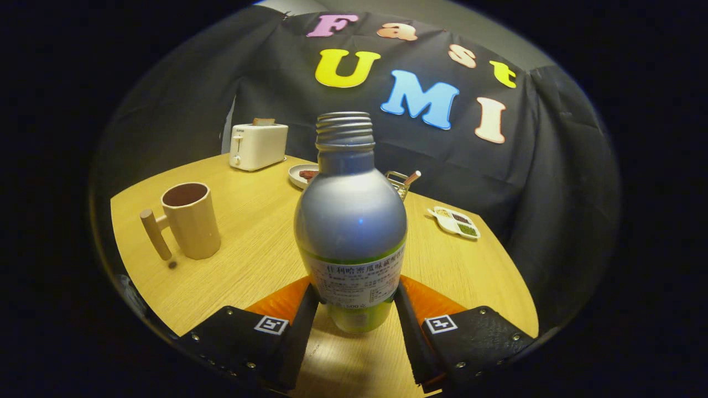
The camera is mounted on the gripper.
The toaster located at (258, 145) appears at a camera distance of 0.49 metres.
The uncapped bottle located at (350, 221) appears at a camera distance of 0.07 metres.
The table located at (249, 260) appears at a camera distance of 0.22 metres.
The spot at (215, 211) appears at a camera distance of 0.30 metres.
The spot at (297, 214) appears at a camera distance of 0.09 metres.
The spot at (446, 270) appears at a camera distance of 0.29 metres.
